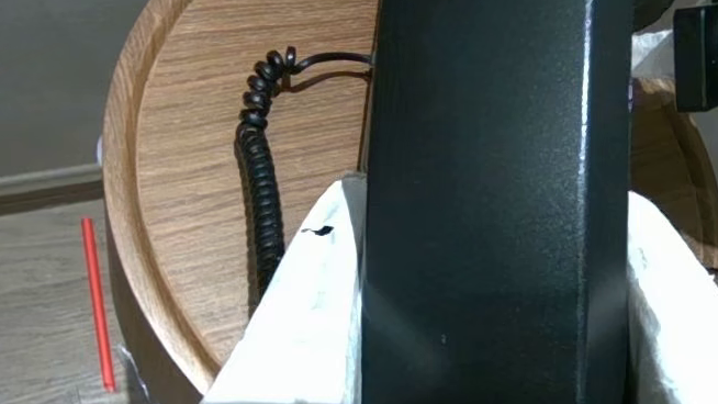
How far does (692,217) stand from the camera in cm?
49.0

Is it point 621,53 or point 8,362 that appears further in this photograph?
point 8,362

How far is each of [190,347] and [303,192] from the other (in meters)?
0.108

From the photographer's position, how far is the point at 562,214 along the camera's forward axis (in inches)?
3.34

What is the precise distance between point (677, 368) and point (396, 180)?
0.138 feet

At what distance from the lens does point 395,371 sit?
0.296ft

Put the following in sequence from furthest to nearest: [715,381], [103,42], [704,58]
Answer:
[103,42] > [704,58] > [715,381]

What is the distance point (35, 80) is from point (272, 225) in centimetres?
48.5

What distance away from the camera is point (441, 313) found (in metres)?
0.089

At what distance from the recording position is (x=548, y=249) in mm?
84

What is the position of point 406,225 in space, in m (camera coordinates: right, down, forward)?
(0.006, 0.003, 0.094)

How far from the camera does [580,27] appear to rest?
3.53 inches

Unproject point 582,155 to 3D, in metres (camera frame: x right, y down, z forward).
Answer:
(0.027, -0.006, 0.086)

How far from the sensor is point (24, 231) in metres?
1.012

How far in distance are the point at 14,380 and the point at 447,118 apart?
956mm

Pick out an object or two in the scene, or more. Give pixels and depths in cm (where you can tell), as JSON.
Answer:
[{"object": "red stick", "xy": [98, 303]}, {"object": "black phone handset", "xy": [497, 160], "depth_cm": 9.0}]

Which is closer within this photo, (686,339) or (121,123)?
(686,339)

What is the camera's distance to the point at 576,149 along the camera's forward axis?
0.282ft
